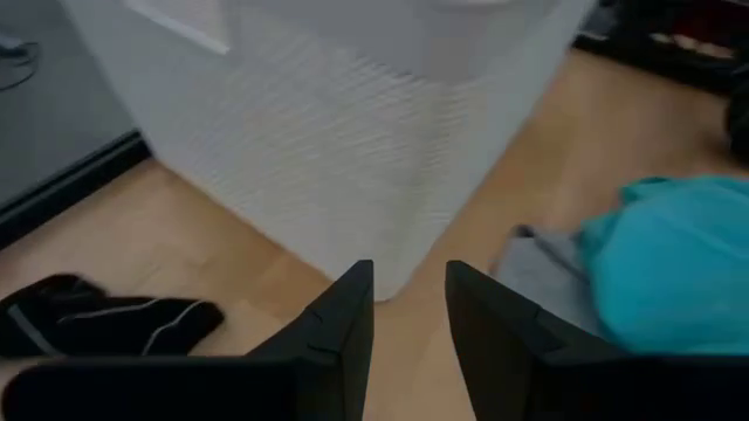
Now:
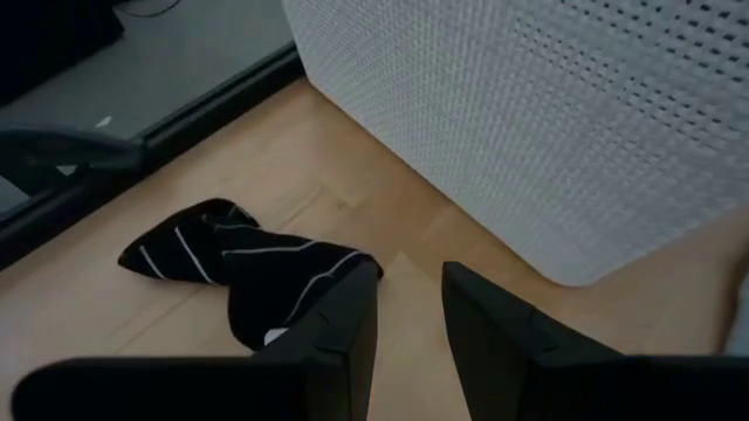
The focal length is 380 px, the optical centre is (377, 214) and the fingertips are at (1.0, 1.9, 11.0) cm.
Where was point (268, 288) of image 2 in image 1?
[110, 346]
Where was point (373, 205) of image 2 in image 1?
[220, 261]
